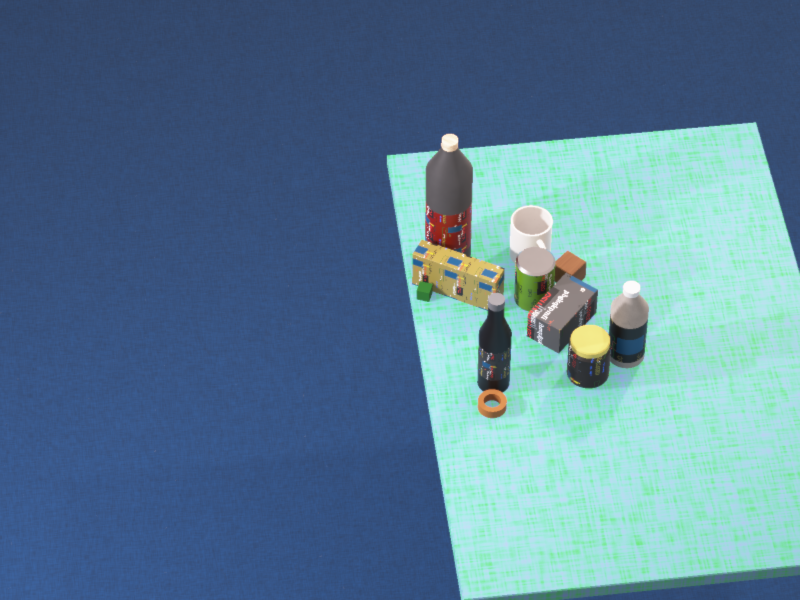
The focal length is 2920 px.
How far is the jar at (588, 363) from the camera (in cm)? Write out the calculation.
Real span: about 11.5 cm
Edges: (587, 387), (591, 325)
Span in the image = sqrt((591 - 587)^2 + (387 - 325)^2) = 62 px
Depth = focal length * real span / span in the image = 2920 * 11.5 / 62 = 541.6 cm
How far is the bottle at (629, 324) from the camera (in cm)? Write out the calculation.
Real span: about 6.5 cm
Edges: (610, 322), (646, 326)
Span in the image = sqrt((646 - 610)^2 + (326 - 322)^2) = 36 px
Depth = focal length * real span / span in the image = 2920 * 6.5 / 36 = 527.2 cm
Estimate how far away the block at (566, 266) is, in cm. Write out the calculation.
Real span: about 5.7 cm
Edges: (555, 266), (585, 267)
Span in the image = sqrt((585 - 555)^2 + (267 - 266)^2) = 30 px
Depth = focal length * real span / span in the image = 2920 * 5.7 / 30 = 554.8 cm
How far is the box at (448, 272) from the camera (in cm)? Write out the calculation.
Real span: about 18.1 cm
Edges: (412, 260), (503, 291)
Span in the image = sqrt((503 - 412)^2 + (291 - 260)^2) = 96 px
Depth = focal length * real span / span in the image = 2920 * 18.1 / 96 = 550.5 cm
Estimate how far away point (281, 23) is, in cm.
715.8
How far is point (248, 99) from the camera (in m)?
6.98
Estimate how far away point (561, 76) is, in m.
7.04
